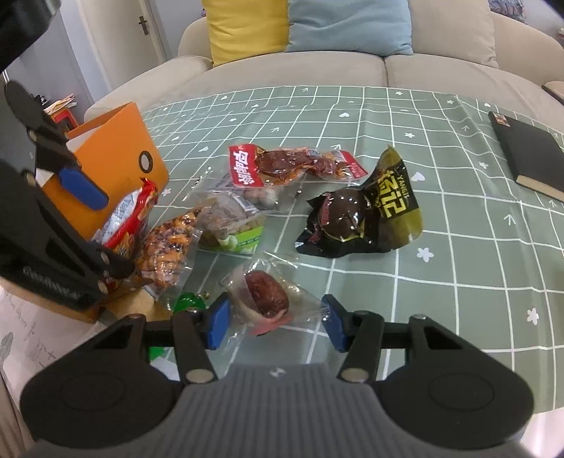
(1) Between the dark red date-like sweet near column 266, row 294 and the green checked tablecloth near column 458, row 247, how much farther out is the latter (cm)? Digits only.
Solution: 4.3
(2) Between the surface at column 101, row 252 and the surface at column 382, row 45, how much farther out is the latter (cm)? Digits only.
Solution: 48.5
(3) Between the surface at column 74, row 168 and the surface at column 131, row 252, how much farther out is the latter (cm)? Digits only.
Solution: 3.4
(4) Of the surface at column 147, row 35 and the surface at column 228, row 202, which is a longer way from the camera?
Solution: surface at column 147, row 35
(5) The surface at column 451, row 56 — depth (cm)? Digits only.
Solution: 58.5
